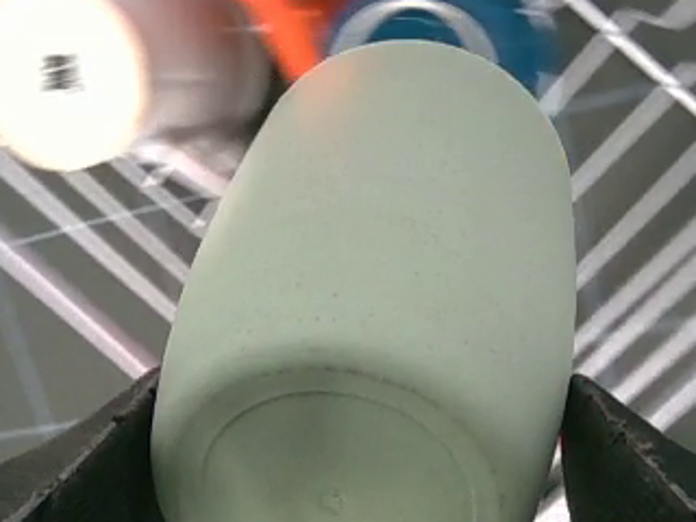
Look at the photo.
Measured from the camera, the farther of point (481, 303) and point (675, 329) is point (675, 329).
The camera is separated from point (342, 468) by eleven centimetres.
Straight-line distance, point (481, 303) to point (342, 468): three centimetres.
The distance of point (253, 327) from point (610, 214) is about thirty-one centimetres.
